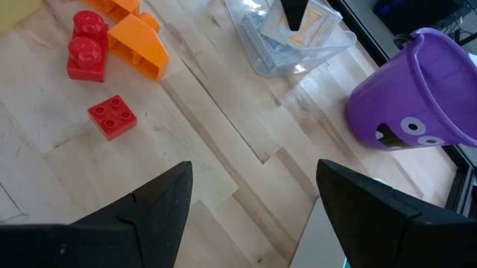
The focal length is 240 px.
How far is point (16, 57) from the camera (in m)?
0.23
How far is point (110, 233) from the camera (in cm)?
4.9
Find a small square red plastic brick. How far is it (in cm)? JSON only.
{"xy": [115, 119], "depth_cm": 23.1}
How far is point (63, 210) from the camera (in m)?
0.21
